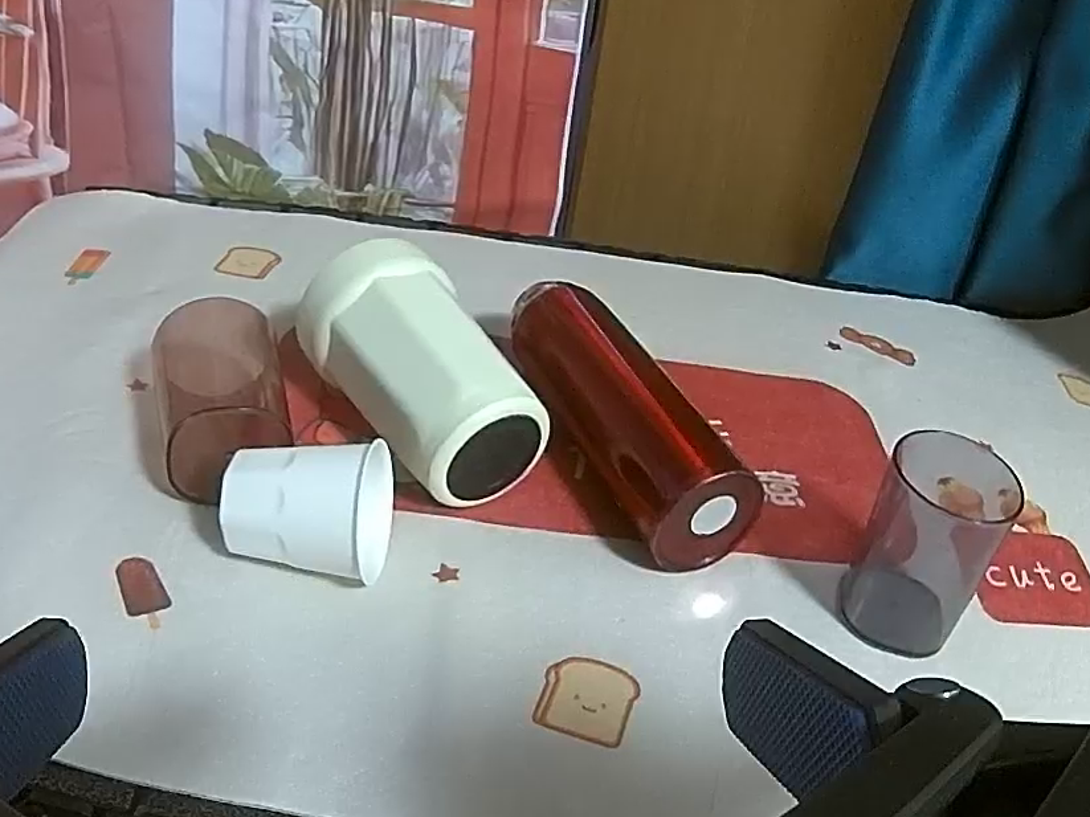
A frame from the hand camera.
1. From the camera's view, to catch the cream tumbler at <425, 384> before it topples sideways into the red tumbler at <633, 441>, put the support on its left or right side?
right
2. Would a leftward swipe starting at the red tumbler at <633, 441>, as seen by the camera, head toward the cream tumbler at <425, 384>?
yes
